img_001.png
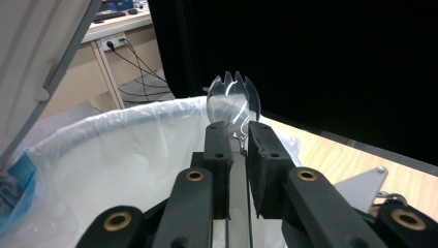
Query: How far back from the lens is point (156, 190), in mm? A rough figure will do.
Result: ~287 millimetres
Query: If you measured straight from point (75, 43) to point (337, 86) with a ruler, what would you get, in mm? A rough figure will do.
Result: ~1077 millimetres
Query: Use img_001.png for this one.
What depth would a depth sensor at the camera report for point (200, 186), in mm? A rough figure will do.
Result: ~66 millimetres
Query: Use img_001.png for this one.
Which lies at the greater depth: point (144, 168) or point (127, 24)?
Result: point (127, 24)
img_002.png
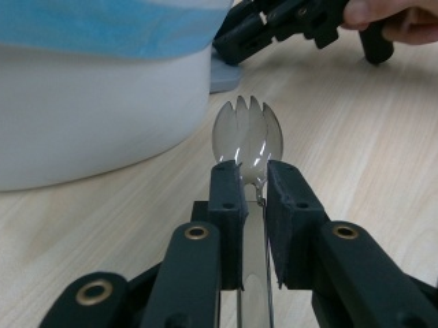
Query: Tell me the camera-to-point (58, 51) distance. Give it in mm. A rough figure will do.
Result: ~113 millimetres
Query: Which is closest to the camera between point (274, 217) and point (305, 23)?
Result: point (274, 217)
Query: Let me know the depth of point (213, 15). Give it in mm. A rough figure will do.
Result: ~134 millimetres
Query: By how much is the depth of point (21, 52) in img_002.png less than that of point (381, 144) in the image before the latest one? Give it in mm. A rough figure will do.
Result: 945 millimetres
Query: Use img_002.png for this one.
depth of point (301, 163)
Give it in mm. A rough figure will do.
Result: ~196 millimetres
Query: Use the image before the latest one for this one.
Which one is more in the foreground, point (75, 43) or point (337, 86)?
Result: point (75, 43)
